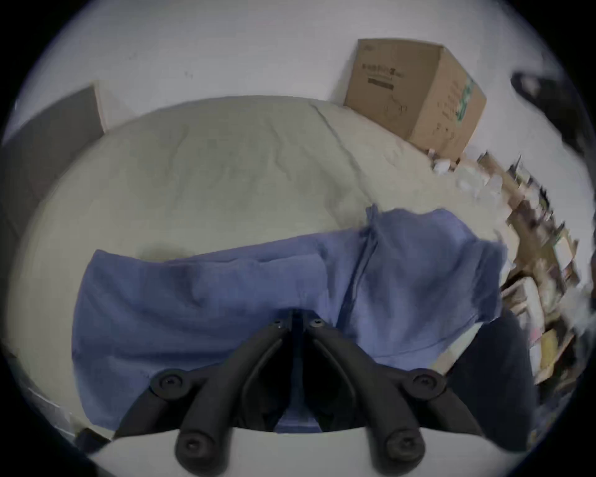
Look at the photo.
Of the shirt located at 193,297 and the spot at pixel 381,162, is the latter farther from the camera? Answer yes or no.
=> Yes
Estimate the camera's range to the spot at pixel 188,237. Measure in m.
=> Close to 0.168 m.
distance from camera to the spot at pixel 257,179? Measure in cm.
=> 24.2 cm.
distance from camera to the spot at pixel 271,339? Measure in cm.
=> Somewhere near 7.7 cm.
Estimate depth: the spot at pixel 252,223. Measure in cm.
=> 19.2 cm or so.
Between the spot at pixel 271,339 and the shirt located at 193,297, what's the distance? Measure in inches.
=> My estimate is 3.3 in.
